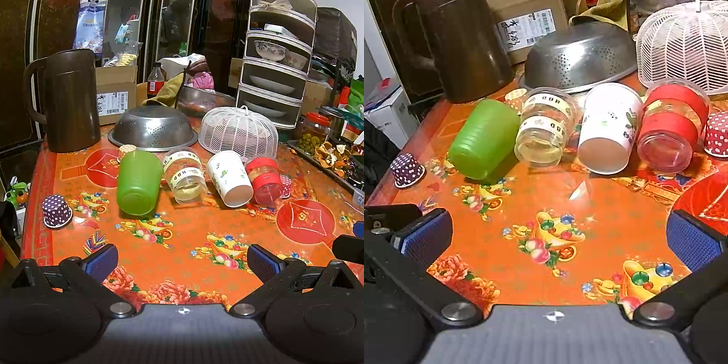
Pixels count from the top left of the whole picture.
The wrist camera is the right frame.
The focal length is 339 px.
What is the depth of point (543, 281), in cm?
24.4
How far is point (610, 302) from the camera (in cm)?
21.2
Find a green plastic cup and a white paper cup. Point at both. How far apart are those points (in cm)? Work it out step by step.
Green plastic cup: pixel (483, 140), depth: about 36.4 cm
White paper cup: pixel (610, 128), depth: about 30.7 cm
Gap in the image plane: about 13.0 cm
Depth gap = 36.4 - 30.7 = 5.7 cm
Straight-line distance = sqrt(gap in the image plane^2 + depth gap^2) = sqrt(13.0^2 + 5.7^2) = 14.2 cm
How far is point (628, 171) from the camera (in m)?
0.332
